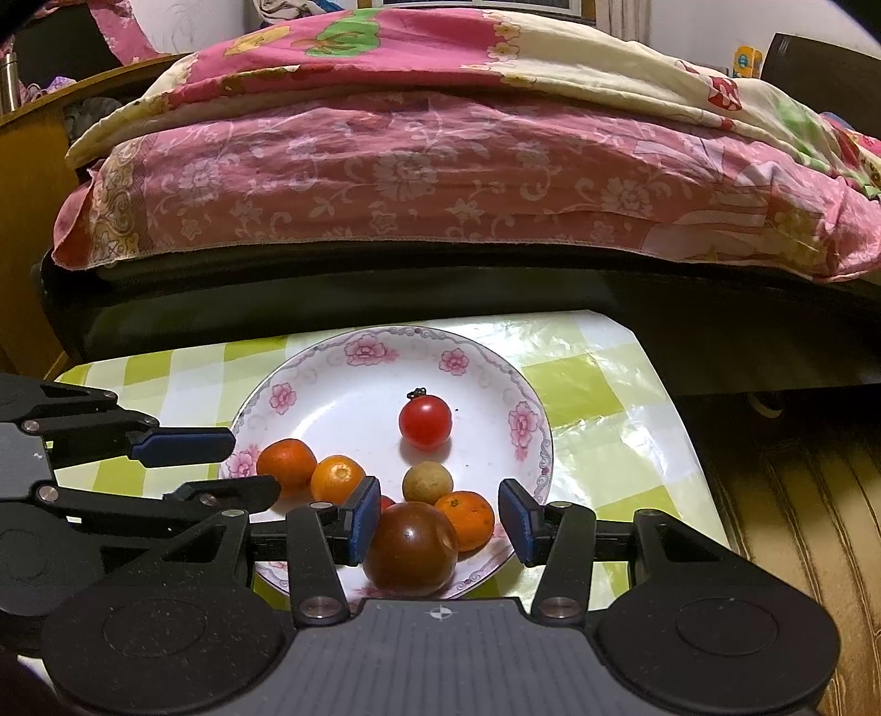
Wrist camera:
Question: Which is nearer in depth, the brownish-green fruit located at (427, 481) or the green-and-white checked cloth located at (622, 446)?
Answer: The nearer one is the brownish-green fruit.

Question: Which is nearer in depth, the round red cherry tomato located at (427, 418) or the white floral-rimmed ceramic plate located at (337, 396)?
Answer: The nearer one is the round red cherry tomato.

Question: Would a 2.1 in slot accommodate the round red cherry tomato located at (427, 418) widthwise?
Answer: Yep.

